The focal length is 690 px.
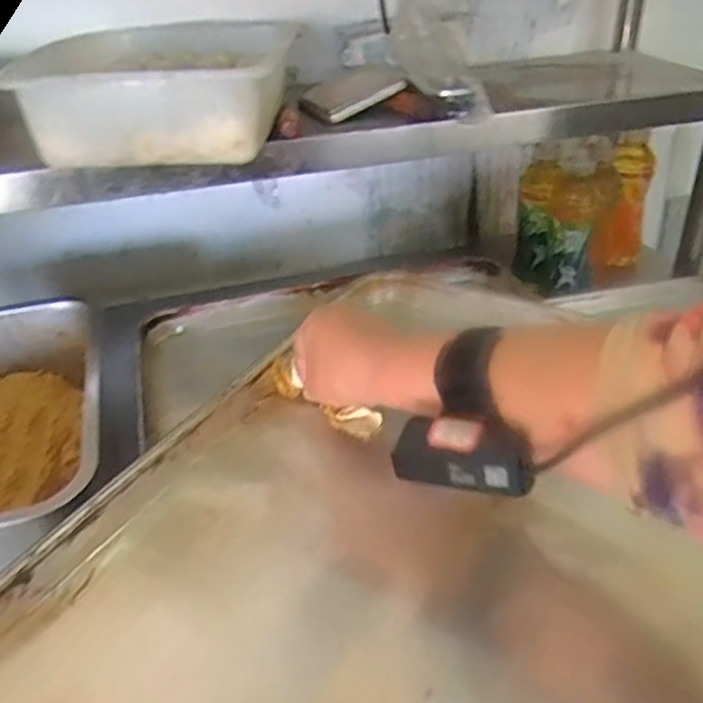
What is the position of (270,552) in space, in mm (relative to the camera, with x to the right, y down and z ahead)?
(-49, 122, 422)

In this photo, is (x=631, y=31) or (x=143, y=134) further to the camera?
(x=631, y=31)

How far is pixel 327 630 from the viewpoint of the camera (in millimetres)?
379

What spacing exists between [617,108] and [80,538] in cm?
83.1

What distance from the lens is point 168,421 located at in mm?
618

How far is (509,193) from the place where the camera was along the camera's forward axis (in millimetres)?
1216

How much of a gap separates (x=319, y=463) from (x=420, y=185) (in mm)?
779

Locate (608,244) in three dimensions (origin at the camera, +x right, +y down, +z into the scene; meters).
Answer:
(0.386, -0.161, 1.034)

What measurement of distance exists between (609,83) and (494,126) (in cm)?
29.1

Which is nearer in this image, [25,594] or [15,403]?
[25,594]

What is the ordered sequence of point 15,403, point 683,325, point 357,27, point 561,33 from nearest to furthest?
1. point 683,325
2. point 15,403
3. point 357,27
4. point 561,33

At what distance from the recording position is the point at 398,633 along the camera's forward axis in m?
0.38

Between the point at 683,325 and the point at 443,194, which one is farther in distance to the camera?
the point at 443,194

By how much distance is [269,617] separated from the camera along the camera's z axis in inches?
15.25

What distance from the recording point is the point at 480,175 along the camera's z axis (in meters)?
1.19

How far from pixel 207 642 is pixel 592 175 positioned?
0.77 metres

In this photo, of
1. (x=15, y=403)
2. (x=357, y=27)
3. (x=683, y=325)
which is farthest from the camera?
(x=357, y=27)

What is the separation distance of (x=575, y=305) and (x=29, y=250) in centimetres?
81.7

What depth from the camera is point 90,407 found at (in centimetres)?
61.3

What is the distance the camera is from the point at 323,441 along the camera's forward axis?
51.0 centimetres

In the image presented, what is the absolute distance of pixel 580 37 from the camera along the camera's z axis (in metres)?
1.10

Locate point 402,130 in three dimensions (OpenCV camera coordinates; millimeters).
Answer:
(61, -266, 827)

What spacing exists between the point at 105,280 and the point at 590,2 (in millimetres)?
878
